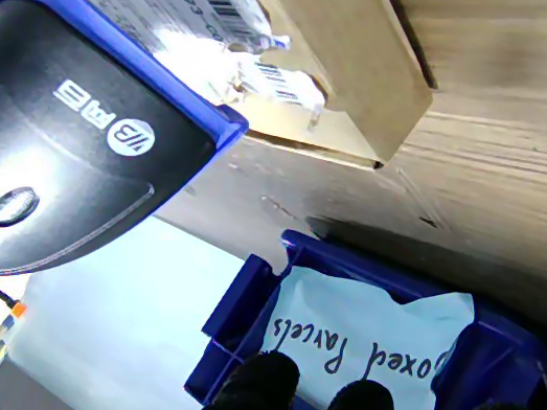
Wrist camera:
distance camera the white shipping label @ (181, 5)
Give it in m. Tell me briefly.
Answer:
The depth is 0.167 metres.
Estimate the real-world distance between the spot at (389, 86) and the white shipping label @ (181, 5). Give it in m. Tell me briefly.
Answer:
My estimate is 0.065 metres.
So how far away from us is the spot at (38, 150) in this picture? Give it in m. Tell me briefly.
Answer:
I'd estimate 0.139 metres.
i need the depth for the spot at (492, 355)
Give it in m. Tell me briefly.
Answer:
It's roughly 0.313 metres from the lens.
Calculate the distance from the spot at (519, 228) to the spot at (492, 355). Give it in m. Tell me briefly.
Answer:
I get 0.106 metres.
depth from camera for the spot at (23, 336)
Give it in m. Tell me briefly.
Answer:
Close to 1.076 metres.
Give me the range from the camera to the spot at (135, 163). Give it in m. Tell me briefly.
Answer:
Looks like 0.145 metres.
